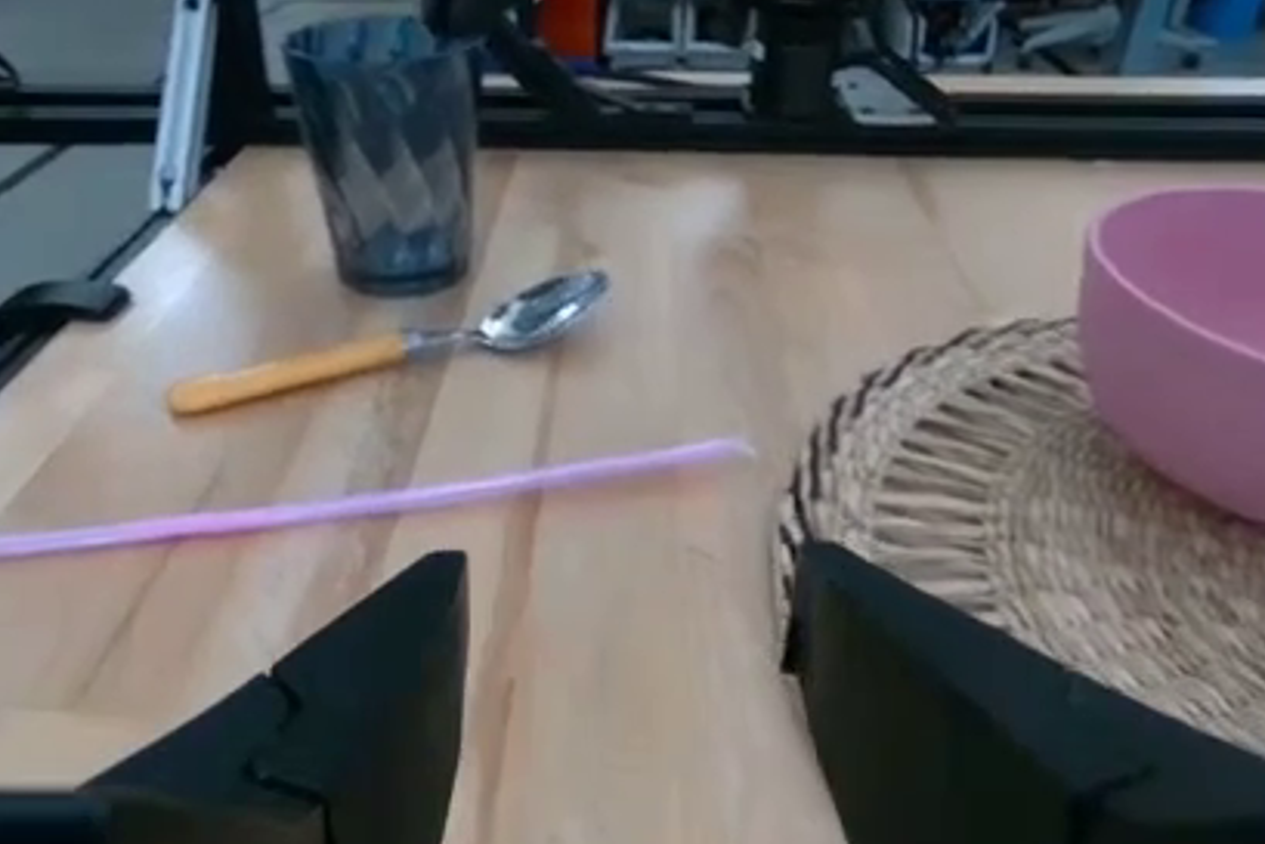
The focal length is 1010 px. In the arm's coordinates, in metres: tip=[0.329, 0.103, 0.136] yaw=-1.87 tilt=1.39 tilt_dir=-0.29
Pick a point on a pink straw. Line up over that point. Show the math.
Pink straw: pixel (193, 527)
Going straight down, the gripper lands: below the picture
Gap right in the picture ~ -0.130 m
Gap up in the picture ~ 0.186 m
Picture right, in the arm's axes = (cos(yaw), sin(yaw)) = (cos(-1.87), sin(-1.87)) = (-0.295, -0.956)
Picture up, in the arm's axes = (-sin(yaw), cos(yaw)) = (0.956, -0.295)
Move = gap right * picture right + gap up * picture up = -0.130 * (-0.295, -0.956) + 0.186 * (0.956, -0.295) = (0.216, 0.069) m
New position = tip + move = (0.329, 0.103) + (0.216, 0.069) = (0.545, 0.172) m
Distance to move = sqrt(0.216**2 + 0.069**2) = 0.227 m
Lined up already (within 0.02 m)? 0.227 >= 0.02, so no
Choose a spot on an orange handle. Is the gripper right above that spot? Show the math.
Orange handle: pixel (199, 394)
Going straight down, the gripper lands: below the picture
Gap right in the picture ~ -0.147 m
Gap up in the picture ~ 0.264 m
Picture right, in the arm's axes = (cos(yaw), sin(yaw)) = (cos(-1.87), sin(-1.87)) = (-0.295, -0.956)
Picture up, in the arm's axes = (-sin(yaw), cos(yaw)) = (0.956, -0.295)
Move = gap right * picture right + gap up * picture up = -0.147 * (-0.295, -0.956) + 0.264 * (0.956, -0.295) = (0.296, 0.063) m
New position = tip + move = (0.329, 0.103) + (0.296, 0.063) = (0.625, 0.166) m
Distance to move = sqrt(0.296**2 + 0.063**2) = 0.303 m
Lined up (within 0.02 m)? 0.303 >= 0.02, so no
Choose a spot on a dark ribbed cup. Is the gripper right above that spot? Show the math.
Dark ribbed cup: pixel (385, 81)
Going straight down, the gripper lands: below the picture
Gap right in the picture ~ -0.071 m
Gap up in the picture ~ 0.352 m
Picture right, in the arm's axes = (cos(yaw), sin(yaw)) = (cos(-1.87), sin(-1.87)) = (-0.295, -0.956)
Picture up, in the arm's axes = (-sin(yaw), cos(yaw)) = (0.956, -0.295)
Move = gap right * picture right + gap up * picture up = -0.071 * (-0.295, -0.956) + 0.352 * (0.956, -0.295) = (0.357, -0.036) m
New position = tip + move = (0.329, 0.103) + (0.357, -0.036) = (0.686, 0.067) m
Distance to move = sqrt(0.357**2 + (-0.036)**2) = 0.359 m
Lined up (within 0.02 m)? 0.359 >= 0.02, so no
